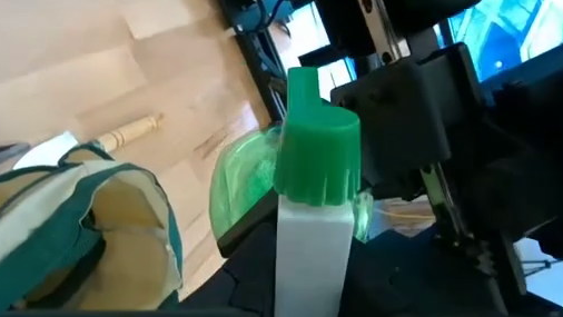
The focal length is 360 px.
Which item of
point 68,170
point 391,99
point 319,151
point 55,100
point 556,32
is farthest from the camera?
point 556,32

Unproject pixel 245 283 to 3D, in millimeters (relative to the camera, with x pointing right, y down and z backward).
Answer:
(-7, 23, -66)

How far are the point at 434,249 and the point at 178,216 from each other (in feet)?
1.058

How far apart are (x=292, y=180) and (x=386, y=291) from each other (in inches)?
1.05

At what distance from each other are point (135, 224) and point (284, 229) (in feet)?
0.623

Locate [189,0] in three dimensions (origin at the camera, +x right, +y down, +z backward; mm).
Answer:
(-125, -213, -490)

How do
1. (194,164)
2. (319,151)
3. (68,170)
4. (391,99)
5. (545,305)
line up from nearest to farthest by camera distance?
(319,151), (391,99), (545,305), (68,170), (194,164)

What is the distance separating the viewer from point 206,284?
66mm

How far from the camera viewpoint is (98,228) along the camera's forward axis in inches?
8.48

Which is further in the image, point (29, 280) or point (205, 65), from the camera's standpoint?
point (205, 65)

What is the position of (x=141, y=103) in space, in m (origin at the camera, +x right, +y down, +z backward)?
(-0.154, -0.060, -0.391)

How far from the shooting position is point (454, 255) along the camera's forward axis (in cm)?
13.4

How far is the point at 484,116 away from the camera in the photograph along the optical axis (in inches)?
4.76

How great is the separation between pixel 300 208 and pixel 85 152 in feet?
0.678

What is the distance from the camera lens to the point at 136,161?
37.1 centimetres

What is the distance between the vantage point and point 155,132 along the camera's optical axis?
39.9 centimetres

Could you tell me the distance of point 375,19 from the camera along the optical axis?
0.126 metres

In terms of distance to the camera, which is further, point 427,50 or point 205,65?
point 205,65

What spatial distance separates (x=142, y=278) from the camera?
252 millimetres

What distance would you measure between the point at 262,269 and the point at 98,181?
15.9 centimetres

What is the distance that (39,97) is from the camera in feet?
0.990

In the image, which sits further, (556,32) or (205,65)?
(556,32)

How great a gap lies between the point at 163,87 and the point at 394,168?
1.187 feet
